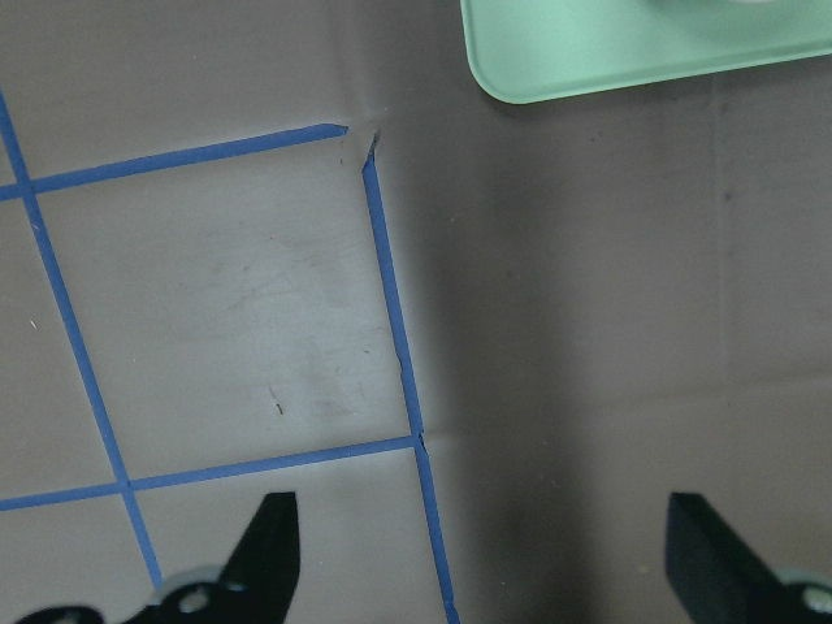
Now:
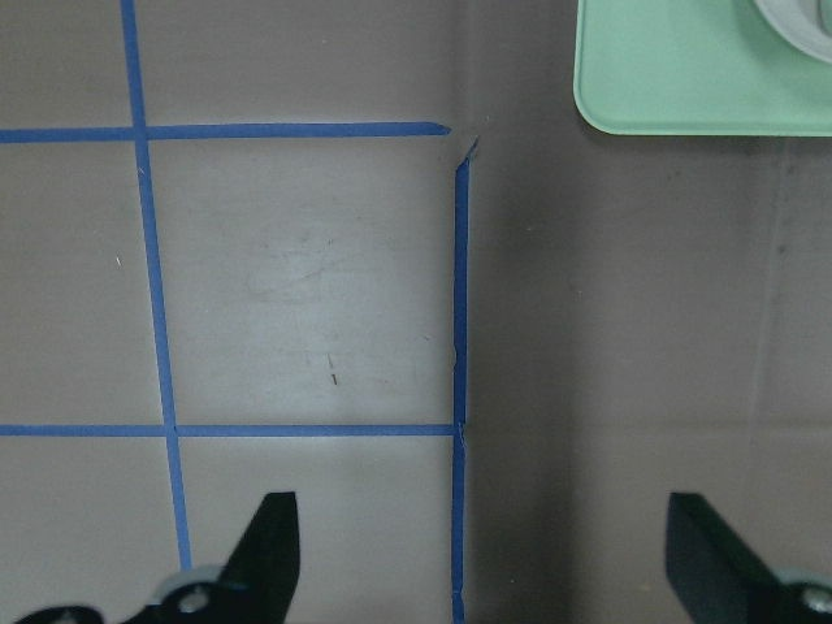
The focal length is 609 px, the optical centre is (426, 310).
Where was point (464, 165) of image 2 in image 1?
[369, 164]
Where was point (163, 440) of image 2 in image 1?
[119, 496]
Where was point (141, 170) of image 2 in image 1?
[35, 227]
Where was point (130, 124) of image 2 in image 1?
[14, 180]
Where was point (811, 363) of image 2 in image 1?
[781, 312]
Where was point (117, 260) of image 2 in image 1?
[32, 323]
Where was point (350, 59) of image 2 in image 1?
[226, 71]
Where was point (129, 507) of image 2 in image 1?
[101, 568]
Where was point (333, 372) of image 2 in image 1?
[277, 402]
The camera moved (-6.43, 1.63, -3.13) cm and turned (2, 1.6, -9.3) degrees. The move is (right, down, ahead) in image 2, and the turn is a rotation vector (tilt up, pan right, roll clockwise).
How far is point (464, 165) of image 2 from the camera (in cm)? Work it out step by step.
In image 1: (369, 164)
Lens distortion: small
Without the rotation = (369, 164) rotated by (-2, -1.6, 9.3) degrees = (375, 177)
Disparity in x = 375 - 464 = -89 px
Pixels from centre = 375 - 426 = -51 px
Depth = (focal length * move right - pixels from centre * move ahead) / disparity = (609 * (-6.43) - (-51) * (-3.13)) / (-89) = (-3915.87 - 159.63) / (-89) = -4075.5 / (-89) = 45.8 cm
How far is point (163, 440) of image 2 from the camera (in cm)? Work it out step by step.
In image 1: (119, 496)
Lens distortion: small
Without the rotation = (119, 496) rotated by (-2, -1.6, 9.3) degrees = (66, 467)
Disparity in x = 66 - 163 = -97 px
Pixels from centre = 66 - 426 = -360 px
Depth = (focal length * move right - pixels from centre * move ahead) / disparity = (609 * (-6.43) - (-360) * (-3.13)) / (-97) = (-3915.87 - 1126.8) / (-97) = -5042.67 / (-97) = 52.0 cm
